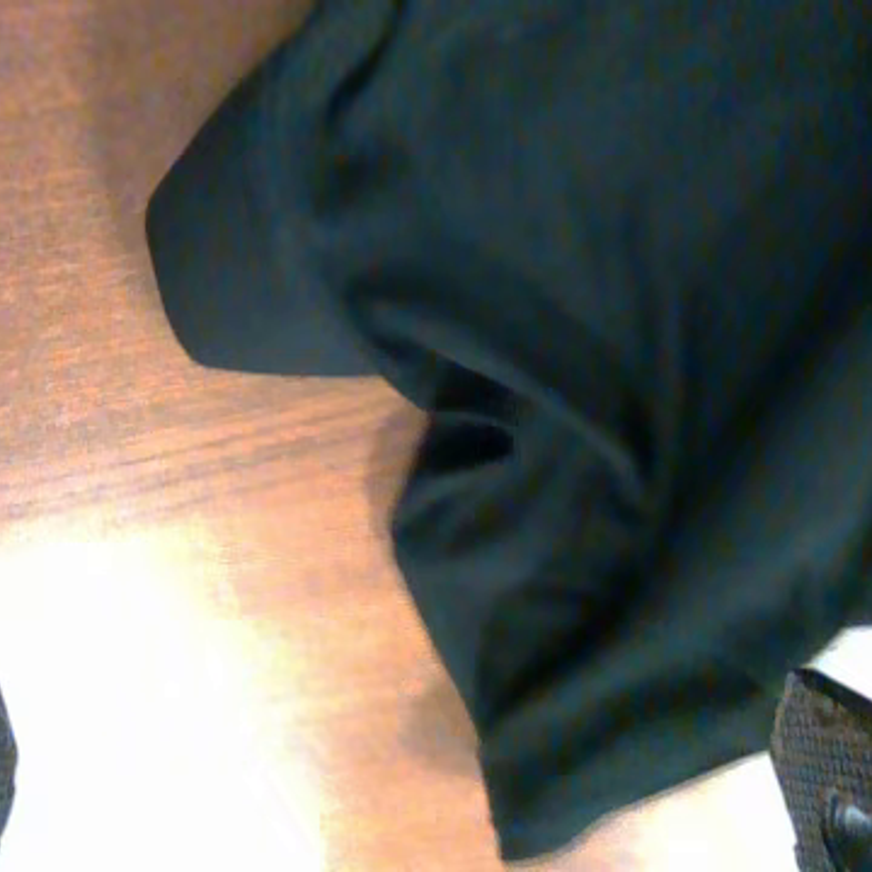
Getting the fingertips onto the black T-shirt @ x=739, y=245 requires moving 0.119 m to the right, 0.012 m up and 0.204 m forward.
